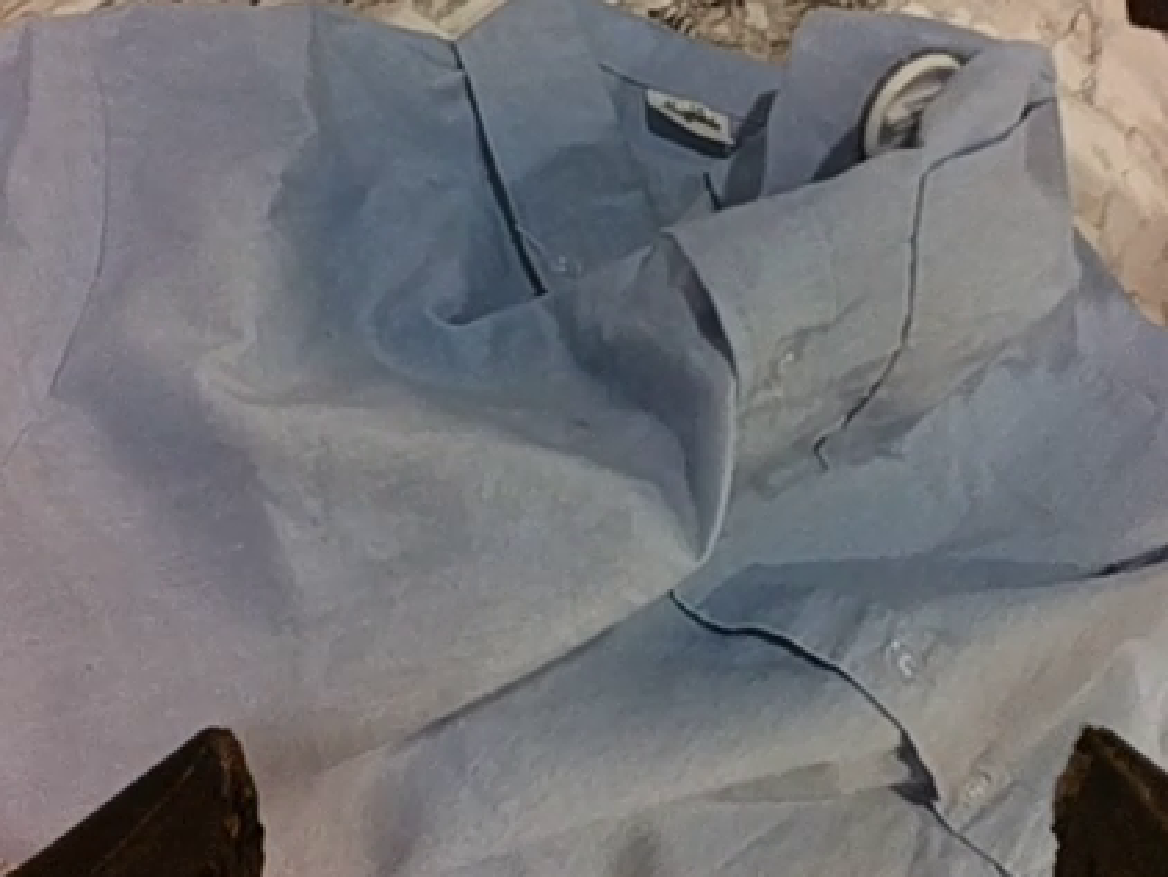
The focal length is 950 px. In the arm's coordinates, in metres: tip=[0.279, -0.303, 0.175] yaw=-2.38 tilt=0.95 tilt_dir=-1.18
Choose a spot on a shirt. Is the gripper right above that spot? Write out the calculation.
Shirt: pixel (654, 499)
Going straight down, the gripper lands at: (402, 749)
Offset right in the image ≈ 0.036 m
Offset up in the image ≈ 0.054 m
Image right, in the arm's axes = (cos(yaw), sin(yaw)) = (cos(-2.38), sin(-2.38)) = (-0.724, -0.690)
Image up, in the arm's axes = (-sin(yaw), cos(yaw)) = (0.690, -0.724)
Move = offset right × image right + offset up × image up = 0.036 × (-0.724, -0.690) + 0.054 × (0.690, -0.724) = (0.011, -0.064) m
New position = tip + move = (0.279, -0.303) + (0.011, -0.064) = (0.290, -0.367) m
Distance to move = √(0.011² + (-0.064)²) = 0.065 m
Lined up (within 0.02 m)? 0.065 ≥ 0.02, so no
